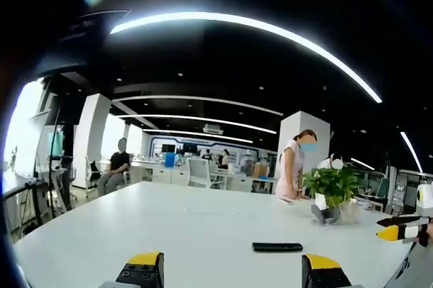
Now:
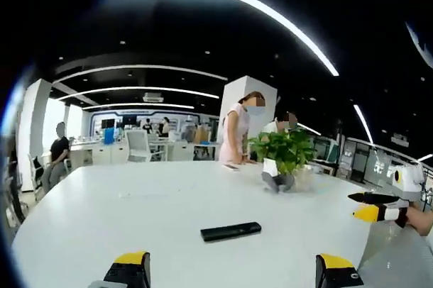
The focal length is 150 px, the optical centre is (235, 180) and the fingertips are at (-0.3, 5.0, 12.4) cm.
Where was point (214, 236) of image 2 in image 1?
[263, 248]
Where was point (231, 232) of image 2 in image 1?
[277, 247]
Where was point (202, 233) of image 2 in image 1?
[253, 245]
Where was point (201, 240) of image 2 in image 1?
[250, 252]
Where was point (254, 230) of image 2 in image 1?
[296, 249]
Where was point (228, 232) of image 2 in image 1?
[275, 247]
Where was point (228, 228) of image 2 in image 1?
[275, 245]
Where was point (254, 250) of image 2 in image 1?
[293, 263]
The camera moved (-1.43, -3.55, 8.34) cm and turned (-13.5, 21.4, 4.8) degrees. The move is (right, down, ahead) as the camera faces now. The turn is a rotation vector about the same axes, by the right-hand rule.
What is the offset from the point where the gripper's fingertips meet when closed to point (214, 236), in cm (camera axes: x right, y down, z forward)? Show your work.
In image 1: (263, 248)
Lens distortion: too large to triangulate
Estimated depth ~ 31.9 cm
Right of the camera ~ -4.6 cm
Down from the camera ~ 12.5 cm
From the fingertips = (right, down, depth) - fingertips = (-4.6, 12.5, 31.9) - (-0.3, 5.0, 12.4) = (-4.3, 7.5, 19.5) cm
Between the fingers? no
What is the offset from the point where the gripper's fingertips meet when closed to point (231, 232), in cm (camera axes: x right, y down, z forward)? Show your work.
In image 1: (277, 247)
Lens distortion: too large to triangulate
Estimated depth ~ 34.2 cm
Right of the camera ~ -1.0 cm
Down from the camera ~ 12.2 cm
From the fingertips = (right, down, depth) - fingertips = (-1.0, 12.2, 34.2) - (-0.3, 5.0, 12.4) = (-0.7, 7.2, 21.8) cm
Between the fingers? no
